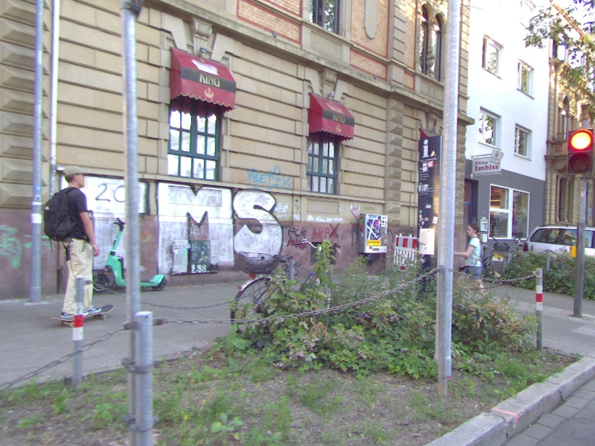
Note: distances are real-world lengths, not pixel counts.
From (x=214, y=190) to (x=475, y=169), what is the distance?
1105cm

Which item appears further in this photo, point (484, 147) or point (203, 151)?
point (484, 147)

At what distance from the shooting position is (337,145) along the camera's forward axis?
11177 millimetres

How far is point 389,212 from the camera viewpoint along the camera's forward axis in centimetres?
1231

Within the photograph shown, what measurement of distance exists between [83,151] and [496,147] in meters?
15.8

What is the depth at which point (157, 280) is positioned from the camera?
24.7 ft

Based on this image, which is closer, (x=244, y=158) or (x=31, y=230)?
(x=31, y=230)

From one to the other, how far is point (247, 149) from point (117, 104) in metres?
7.45

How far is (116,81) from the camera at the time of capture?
1.92 m

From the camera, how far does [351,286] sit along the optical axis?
5286 millimetres

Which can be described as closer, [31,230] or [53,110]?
[31,230]

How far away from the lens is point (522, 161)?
19.3 m

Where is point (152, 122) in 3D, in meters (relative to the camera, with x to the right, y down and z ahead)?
(-2.65, -1.76, 7.93)

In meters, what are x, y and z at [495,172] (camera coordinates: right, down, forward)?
(8.29, -2.02, 17.44)

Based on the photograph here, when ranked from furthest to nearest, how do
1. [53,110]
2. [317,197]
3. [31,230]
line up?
[317,197]
[53,110]
[31,230]

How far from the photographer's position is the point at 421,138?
6.86 metres

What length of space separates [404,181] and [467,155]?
4.41m

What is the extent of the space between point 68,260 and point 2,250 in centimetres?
209

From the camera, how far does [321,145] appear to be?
11.0m

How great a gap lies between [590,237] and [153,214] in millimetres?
12788

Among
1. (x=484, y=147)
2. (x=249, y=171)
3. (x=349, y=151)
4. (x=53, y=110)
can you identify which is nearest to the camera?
(x=53, y=110)

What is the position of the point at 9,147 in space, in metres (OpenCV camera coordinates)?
(-4.20, -1.05, 6.42)

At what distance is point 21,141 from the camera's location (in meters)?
6.51
